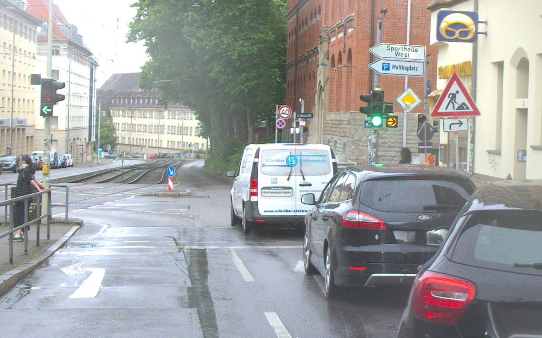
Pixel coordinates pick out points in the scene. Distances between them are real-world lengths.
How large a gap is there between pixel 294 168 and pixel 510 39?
18.7ft

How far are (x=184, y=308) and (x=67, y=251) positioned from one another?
7850 millimetres

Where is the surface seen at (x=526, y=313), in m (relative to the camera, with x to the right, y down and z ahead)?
(1.15, 0.65, 5.46)

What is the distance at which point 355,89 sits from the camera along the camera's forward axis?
56.6 metres

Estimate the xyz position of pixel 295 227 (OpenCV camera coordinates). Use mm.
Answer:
(484, 1134, 23569)

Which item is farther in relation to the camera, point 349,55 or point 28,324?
point 349,55

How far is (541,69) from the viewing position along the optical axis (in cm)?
2323

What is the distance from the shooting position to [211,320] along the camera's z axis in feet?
38.3

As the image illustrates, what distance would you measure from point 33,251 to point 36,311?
24.2ft

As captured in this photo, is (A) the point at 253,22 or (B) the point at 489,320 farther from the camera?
(A) the point at 253,22

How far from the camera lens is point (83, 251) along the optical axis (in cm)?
1991

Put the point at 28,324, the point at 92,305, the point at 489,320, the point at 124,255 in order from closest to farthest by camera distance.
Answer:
the point at 489,320 < the point at 28,324 < the point at 92,305 < the point at 124,255

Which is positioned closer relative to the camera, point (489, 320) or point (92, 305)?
point (489, 320)

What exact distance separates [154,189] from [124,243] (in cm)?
2349

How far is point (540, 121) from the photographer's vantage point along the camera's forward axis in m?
23.2

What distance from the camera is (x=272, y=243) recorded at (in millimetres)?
23208

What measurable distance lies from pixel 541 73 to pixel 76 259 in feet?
32.1

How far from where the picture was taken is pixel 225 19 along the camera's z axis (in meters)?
75.9

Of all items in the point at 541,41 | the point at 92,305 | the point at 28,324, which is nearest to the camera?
the point at 28,324

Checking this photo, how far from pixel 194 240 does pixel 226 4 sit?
177 ft

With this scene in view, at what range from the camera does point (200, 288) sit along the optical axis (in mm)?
14414

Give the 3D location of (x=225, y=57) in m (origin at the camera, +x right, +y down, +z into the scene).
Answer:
(-2.85, -6.99, 76.51)

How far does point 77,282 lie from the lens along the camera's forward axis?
1509cm
